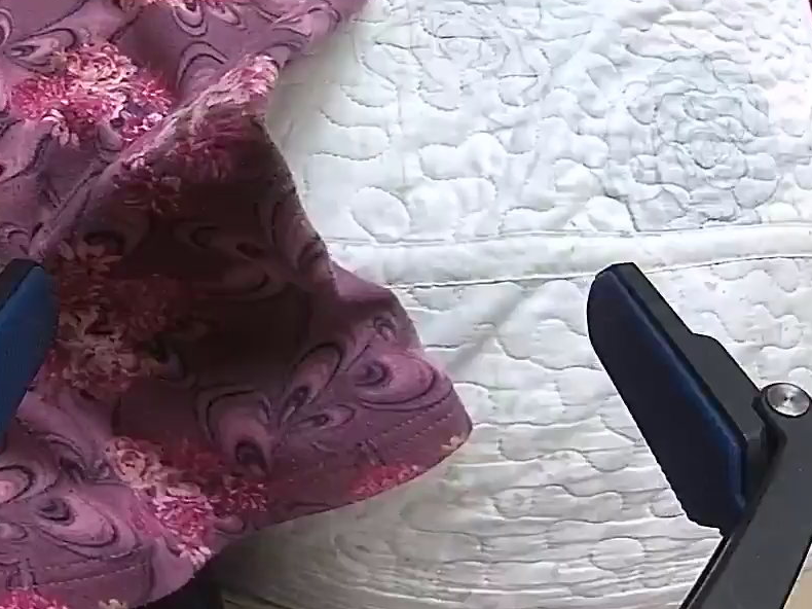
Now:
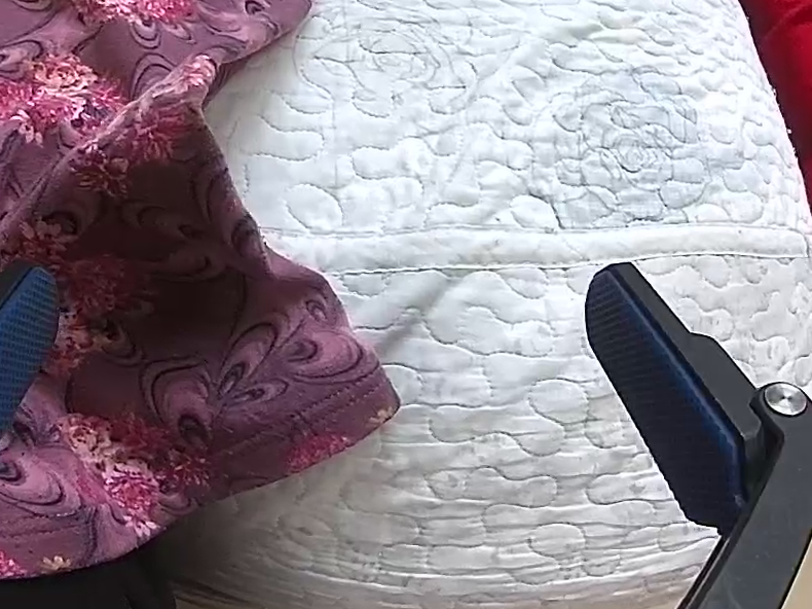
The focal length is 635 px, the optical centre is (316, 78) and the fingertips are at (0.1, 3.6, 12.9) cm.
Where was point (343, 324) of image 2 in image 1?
[415, 345]
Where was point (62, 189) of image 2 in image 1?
[105, 207]
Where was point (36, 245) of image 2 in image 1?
[77, 266]
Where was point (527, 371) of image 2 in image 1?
[601, 386]
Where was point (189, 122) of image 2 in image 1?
[253, 138]
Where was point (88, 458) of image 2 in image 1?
[138, 484]
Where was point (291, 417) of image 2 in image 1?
[358, 446]
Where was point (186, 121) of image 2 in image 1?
[249, 137]
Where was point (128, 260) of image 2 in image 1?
[180, 280]
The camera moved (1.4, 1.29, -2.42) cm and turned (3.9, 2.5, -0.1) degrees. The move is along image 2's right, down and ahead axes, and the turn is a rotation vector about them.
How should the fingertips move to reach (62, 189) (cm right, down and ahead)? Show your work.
Match in image 1: (105, 207)
Lens distortion: large, but it has little effect on this depth
Without the rotation = (105, 207) rotated by (-3.9, -2.5, 0.1) degrees = (70, 255)
Parallax in y = 255 − 189 = 66 px
Pixels from centre = 255 − 78 = 177 px
Depth = (focal length × move down − pixels from centre × move ahead) ÷ parallax = (635 × 1.29 − 177 × (-2.42)) ÷ 66 = (819.15 − (-428.34)) ÷ 66 = 1247.49 ÷ 66 = 18.9 cm
Right of the camera ≈ -8.1 cm
Down from the camera ≈ 3.5 cm
Offset = (right, down, depth) − fingertips = (-8.1, 3.5, 18.9) − (0.1, 3.6, 12.9) = (-8.2, -0.1, 6.0) cm
If I closed now, would that point be between the fingertips? no
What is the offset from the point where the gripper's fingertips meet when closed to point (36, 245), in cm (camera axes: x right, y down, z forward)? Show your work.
Match in image 1: (77, 266)
Lens distortion: large, but it has little effect on this depth
Without the rotation = (77, 266) rotated by (-3.9, -2.5, 0.1) degrees = (38, 317)
Parallax in y = 317 − 245 = 72 px
Pixels from centre = 317 − 78 = 239 px
Depth = (focal length × move down − pixels from centre × move ahead) ÷ parallax = (635 × 1.29 − 239 × (-2.42)) ÷ 72 = (819.15 − (-578.38)) ÷ 72 = 1397.53 ÷ 72 = 19.4 cm
Right of the camera ≈ -9.5 cm
Down from the camera ≈ 5.6 cm
Offset = (right, down, depth) − fingertips = (-9.5, 5.6, 19.4) − (0.1, 3.6, 12.9) = (-9.6, 2.0, 6.5) cm
If I closed now, would that point be between the fingertips? no
